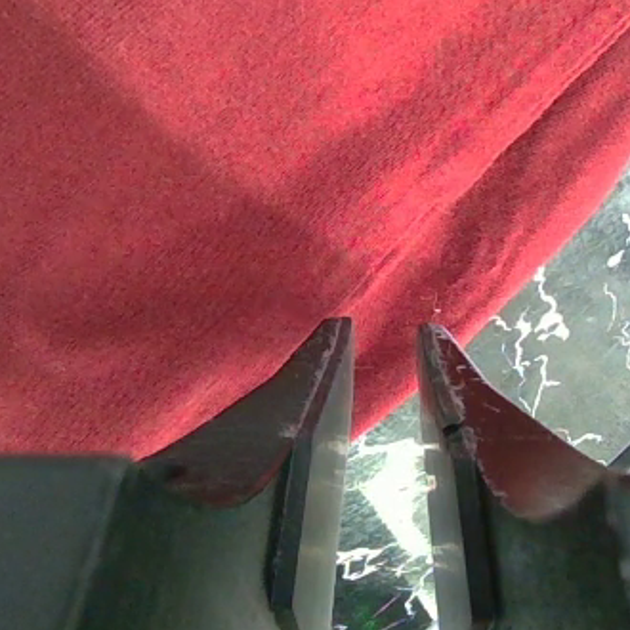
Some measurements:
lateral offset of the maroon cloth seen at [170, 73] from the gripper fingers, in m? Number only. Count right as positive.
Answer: -0.032
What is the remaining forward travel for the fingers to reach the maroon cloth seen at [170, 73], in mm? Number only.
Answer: 10
